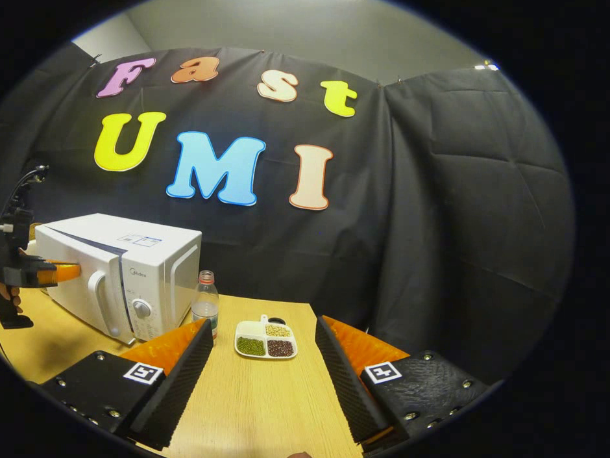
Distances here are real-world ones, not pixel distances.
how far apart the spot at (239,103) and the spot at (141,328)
approximately 979 millimeters

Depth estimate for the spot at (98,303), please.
approximately 213 millimeters

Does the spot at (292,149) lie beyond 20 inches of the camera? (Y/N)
Y

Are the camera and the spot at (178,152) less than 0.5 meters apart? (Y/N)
N

